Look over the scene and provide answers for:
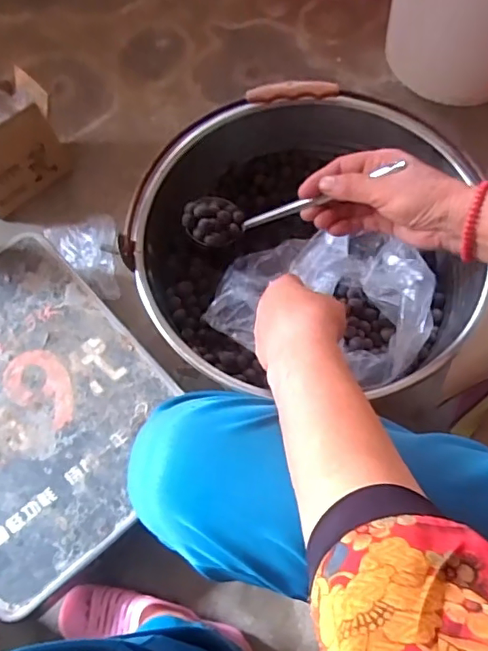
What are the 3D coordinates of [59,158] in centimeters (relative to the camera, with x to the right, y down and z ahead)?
(-29.7, -26.5, 93.2)

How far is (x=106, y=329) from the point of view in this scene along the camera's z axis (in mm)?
700

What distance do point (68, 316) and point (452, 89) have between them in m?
0.74

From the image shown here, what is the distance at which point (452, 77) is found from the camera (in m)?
0.93

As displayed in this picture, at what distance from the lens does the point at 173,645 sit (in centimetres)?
44.5

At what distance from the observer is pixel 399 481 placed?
0.768 ft

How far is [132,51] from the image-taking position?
1.03 metres

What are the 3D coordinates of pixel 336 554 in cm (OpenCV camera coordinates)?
(3.7, 9.1, 20.2)

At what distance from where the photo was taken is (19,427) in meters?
0.65

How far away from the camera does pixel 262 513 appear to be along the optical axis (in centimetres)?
29.7

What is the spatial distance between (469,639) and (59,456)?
1.812ft

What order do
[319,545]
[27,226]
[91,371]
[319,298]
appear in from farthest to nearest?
[27,226], [91,371], [319,298], [319,545]

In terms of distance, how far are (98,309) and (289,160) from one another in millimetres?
302

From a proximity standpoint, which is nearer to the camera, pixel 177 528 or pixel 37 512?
pixel 177 528

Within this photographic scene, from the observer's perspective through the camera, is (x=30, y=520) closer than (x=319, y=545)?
No

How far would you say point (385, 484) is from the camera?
0.23m

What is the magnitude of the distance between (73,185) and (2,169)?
0.12 metres

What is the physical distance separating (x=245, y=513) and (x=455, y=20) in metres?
0.84

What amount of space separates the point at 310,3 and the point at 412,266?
84.1 centimetres

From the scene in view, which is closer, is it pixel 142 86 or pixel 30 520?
pixel 30 520

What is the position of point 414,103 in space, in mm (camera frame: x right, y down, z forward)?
(304, -385, 977)

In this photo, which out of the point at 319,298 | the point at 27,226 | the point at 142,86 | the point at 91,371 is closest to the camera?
the point at 319,298

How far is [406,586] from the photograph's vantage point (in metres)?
0.18
